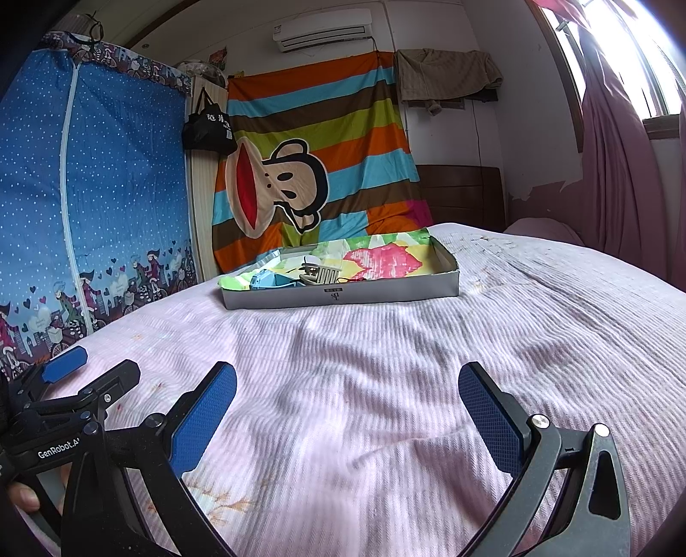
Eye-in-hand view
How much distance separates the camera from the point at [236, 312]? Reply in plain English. The distance between the lens and the point at [236, 312] is 0.355m.
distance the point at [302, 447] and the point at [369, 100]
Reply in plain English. The segment joining the point at [302, 447] and the point at [369, 100] has a length of 1.963m.
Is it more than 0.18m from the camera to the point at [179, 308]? Yes.
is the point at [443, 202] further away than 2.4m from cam No.
